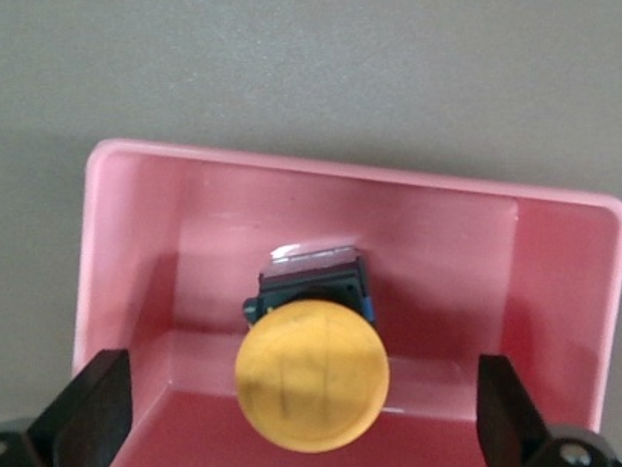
Question: Is the claim 'the pink bin at (125, 228) is not on the left side of the photo' correct?
Answer: No.

Question: Ignoring the half of the frame that the part of the pink bin at (125, 228) is missing from, which half remains to look at, left or right?
Answer: Left.

